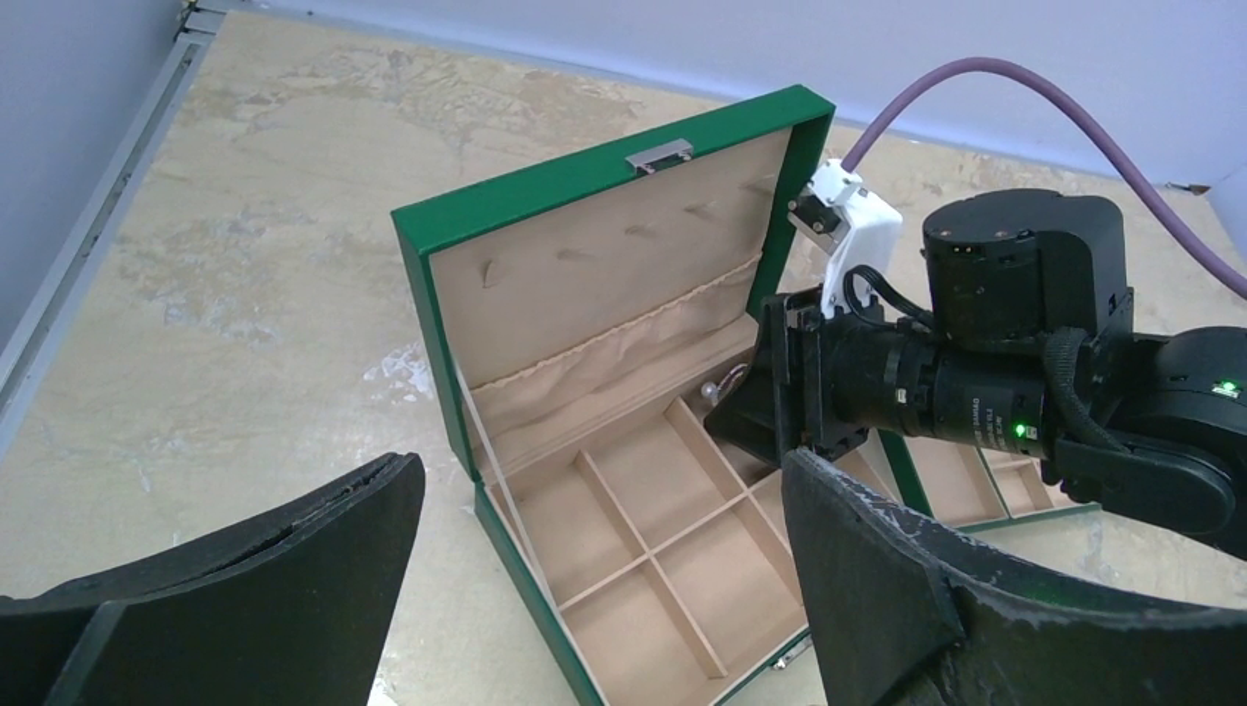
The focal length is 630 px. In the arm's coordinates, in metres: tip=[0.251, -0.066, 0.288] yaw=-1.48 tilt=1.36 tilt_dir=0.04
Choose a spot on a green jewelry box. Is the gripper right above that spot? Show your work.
Green jewelry box: pixel (594, 264)
Going straight down, the gripper lands at: (522, 623)
Error right in the image ≈ 0.014 m
Error up in the image ≈ 0.150 m
Image right, in the arm's axes = (cos(yaw), sin(yaw)) = (cos(-1.48), sin(-1.48)) = (0.091, -0.996)
Image up, in the arm's axes = (-sin(yaw), cos(yaw)) = (0.996, 0.091)
Move = error right × image right + error up × image up = 0.014 × (0.091, -0.996) + 0.150 × (0.996, 0.091) = (0.151, 0.000) m
Goal = tip + move = (0.251, -0.066) + (0.151, 0.000) = (0.402, -0.066) m
Length of the move = √(0.151² + 0.000²) = 0.151 m
Lined up (within 0.02 m)? 0.151 ≥ 0.02, so no
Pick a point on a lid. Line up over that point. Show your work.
Lid: pixel (556, 249)
Going straight down, the gripper lands at: (522, 623)
Error right in the image ≈ -0.007 m (measured parallel to the ground, though from here the point appears right of the landing spot)
Error up in the image ≈ 0.140 m
Image right, in the arm's axes = (cos(yaw), sin(yaw)) = (cos(-1.48), sin(-1.48)) = (0.091, -0.996)
Image up, in the arm's axes = (-sin(yaw), cos(yaw)) = (0.996, 0.091)
Move = error right × image right + error up × image up = -0.007 × (0.091, -0.996) + 0.140 × (0.996, 0.091) = (0.139, 0.020) m
Goal = tip + move = (0.251, -0.066) + (0.139, 0.020) = (0.390, -0.046) m
Length of the move = √(0.139² + 0.020²) = 0.140 m
Lined up before moving (within 0.02 m)? 0.140 ≥ 0.02, so no
